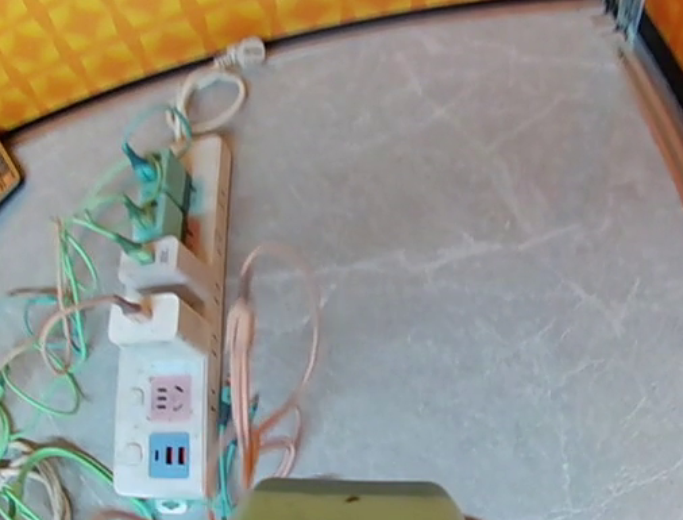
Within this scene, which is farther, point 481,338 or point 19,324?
point 19,324

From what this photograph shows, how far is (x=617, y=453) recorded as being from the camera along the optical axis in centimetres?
34.9

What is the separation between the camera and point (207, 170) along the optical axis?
1.545 feet

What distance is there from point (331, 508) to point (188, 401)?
0.332m

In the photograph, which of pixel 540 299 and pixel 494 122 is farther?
pixel 494 122

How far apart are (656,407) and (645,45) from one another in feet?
1.238

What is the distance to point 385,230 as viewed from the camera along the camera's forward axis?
0.452 metres

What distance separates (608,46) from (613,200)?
18.4cm

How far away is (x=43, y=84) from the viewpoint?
57.3cm

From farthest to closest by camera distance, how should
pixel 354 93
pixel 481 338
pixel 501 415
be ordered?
1. pixel 354 93
2. pixel 481 338
3. pixel 501 415

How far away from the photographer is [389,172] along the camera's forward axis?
1.558ft

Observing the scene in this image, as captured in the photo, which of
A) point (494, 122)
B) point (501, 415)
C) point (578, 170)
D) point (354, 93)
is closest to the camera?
point (501, 415)

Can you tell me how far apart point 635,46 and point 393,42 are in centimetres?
25.7

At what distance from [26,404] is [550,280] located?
0.462 m

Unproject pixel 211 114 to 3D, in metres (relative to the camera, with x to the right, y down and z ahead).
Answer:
(-0.128, -0.144, 0.540)

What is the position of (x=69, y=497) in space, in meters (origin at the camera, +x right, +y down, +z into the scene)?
(-0.228, 0.197, 0.404)

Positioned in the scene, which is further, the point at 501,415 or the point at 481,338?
the point at 481,338

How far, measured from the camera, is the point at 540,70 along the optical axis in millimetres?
495

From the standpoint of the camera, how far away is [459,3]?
22.16 inches

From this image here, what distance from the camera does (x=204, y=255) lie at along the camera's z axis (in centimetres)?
43.7

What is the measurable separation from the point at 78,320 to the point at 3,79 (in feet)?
1.059

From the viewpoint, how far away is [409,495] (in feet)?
0.297

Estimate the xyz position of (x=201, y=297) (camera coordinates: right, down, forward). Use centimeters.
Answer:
(-10.2, 2.7, 41.0)
